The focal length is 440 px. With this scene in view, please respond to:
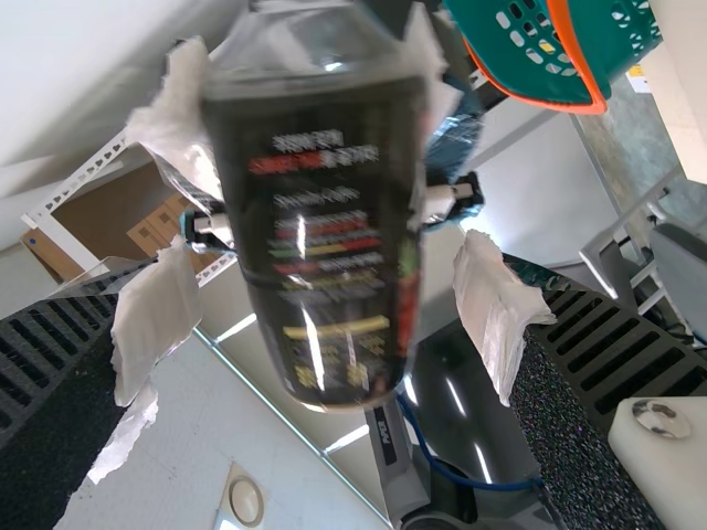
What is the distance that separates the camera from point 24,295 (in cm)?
173.7

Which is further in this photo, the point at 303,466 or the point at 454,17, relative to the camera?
the point at 303,466

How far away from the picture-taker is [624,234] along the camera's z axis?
2284 mm

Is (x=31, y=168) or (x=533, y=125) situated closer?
(x=31, y=168)

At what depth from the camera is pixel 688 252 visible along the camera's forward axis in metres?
1.259

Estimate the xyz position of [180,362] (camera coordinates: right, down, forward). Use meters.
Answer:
(-0.956, 0.541, 2.378)

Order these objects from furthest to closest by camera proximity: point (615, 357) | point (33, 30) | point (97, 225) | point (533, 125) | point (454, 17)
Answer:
1. point (533, 125)
2. point (97, 225)
3. point (33, 30)
4. point (454, 17)
5. point (615, 357)

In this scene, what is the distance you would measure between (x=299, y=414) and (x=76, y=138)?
2.327 metres

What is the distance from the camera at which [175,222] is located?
108.0 centimetres

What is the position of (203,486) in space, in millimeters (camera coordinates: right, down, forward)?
(-717, 1057, 2046)

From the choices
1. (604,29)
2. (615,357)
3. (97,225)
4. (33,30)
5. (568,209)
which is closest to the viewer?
(615,357)

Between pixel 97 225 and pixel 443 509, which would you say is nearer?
pixel 443 509

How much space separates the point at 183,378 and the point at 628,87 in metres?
2.544

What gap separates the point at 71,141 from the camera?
114.9cm

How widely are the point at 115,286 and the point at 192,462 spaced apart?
231.2 cm

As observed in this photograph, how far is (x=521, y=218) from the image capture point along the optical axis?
2.667 m

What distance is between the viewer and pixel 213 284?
8.436ft

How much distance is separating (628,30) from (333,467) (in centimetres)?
331.3

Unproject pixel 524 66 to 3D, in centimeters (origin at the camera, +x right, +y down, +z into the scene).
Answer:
(22.8, -26.5, 57.7)

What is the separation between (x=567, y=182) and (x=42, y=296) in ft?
9.082

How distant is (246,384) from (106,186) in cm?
186.9

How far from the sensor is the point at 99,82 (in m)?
0.934

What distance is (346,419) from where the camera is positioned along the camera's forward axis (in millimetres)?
3026
